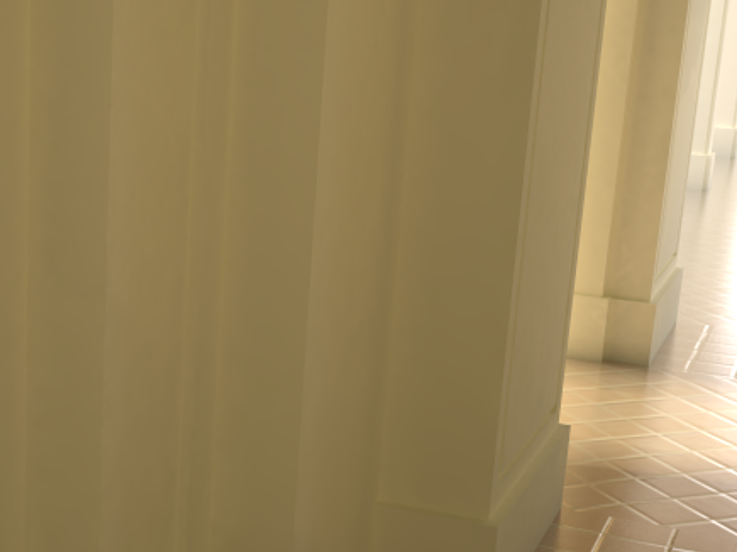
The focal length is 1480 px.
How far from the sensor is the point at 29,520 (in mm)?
4381

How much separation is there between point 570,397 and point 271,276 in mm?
4665

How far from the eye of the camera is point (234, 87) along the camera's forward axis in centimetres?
476

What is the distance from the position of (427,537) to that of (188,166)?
2019 mm

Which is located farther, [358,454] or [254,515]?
[358,454]

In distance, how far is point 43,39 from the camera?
408cm

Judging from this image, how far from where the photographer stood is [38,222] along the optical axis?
4190mm

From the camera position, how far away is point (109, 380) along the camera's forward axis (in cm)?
425

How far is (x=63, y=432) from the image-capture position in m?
4.29

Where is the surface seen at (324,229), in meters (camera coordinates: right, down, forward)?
(-0.15, -0.15, 4.86)

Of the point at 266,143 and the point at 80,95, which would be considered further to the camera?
the point at 266,143

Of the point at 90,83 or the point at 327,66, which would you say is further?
the point at 327,66

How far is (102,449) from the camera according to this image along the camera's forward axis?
4264 mm

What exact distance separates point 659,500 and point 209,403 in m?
3.30

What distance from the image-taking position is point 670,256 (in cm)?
1081

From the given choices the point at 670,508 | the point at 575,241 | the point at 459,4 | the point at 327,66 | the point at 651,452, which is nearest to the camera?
the point at 327,66

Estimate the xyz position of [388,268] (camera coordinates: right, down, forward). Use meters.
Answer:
(0.07, -0.03, 5.64)

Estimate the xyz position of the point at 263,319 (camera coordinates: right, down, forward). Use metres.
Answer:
(-0.35, 0.14, 4.86)

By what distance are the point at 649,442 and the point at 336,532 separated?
3.38m

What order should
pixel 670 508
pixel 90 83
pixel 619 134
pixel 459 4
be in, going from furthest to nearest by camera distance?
pixel 619 134 > pixel 670 508 > pixel 459 4 > pixel 90 83

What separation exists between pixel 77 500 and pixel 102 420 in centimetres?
27

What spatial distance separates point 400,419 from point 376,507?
0.37m

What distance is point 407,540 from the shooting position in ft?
19.3
